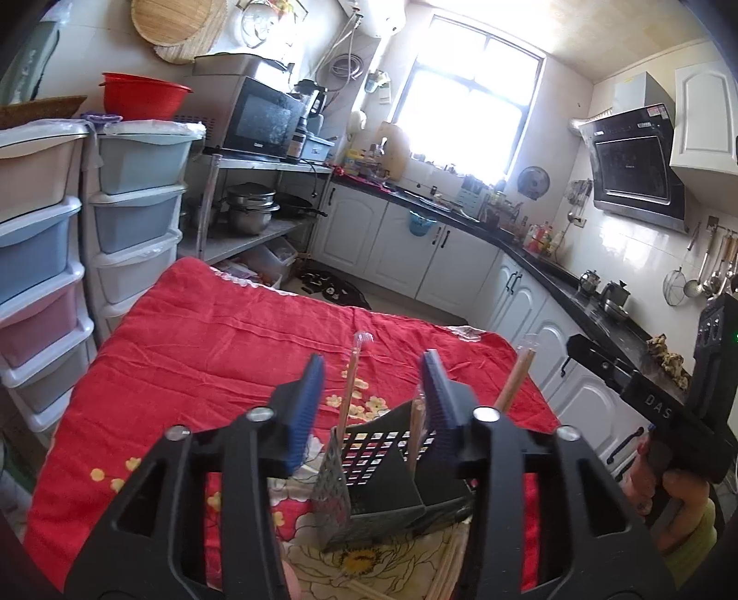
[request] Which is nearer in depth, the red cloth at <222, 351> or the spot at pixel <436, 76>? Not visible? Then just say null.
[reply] The nearer one is the red cloth at <222, 351>.
